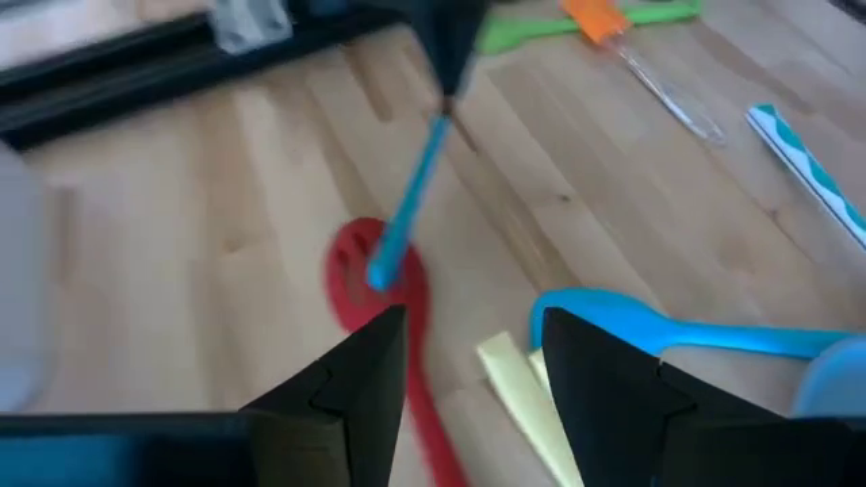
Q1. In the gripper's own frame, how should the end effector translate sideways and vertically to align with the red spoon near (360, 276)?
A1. 2.0in to the left; 1.5in down.

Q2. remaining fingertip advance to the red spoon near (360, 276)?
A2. About 4.6in.

